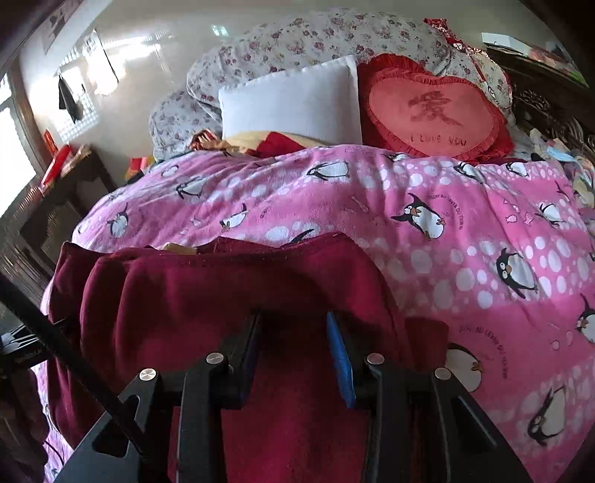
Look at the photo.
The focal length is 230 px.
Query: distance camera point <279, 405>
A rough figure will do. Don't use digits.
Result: Four inches.
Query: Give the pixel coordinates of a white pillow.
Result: <298, 100>
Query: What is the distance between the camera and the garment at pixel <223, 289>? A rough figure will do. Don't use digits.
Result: Five inches.
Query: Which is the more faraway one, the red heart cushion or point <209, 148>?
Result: Point <209, 148>.
